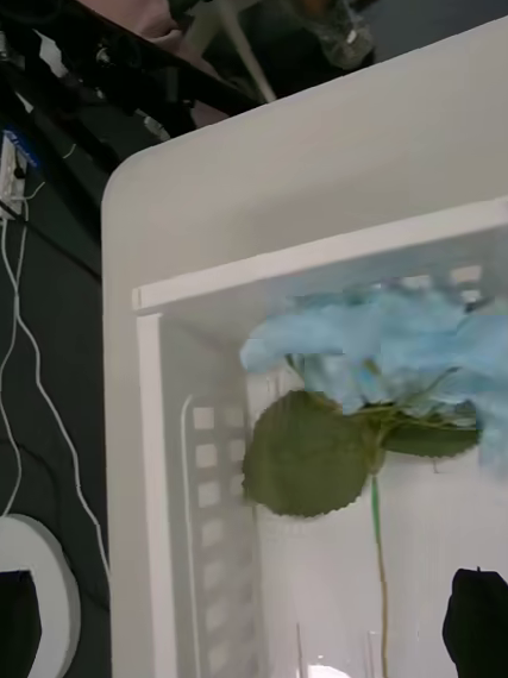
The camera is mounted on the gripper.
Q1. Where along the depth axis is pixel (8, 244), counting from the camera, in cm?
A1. 158.4 cm

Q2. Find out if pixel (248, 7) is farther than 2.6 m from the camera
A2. no

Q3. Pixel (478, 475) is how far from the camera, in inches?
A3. 11.7 in

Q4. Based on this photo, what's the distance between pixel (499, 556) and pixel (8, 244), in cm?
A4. 169.7 cm

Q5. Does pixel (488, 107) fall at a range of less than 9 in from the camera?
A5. no

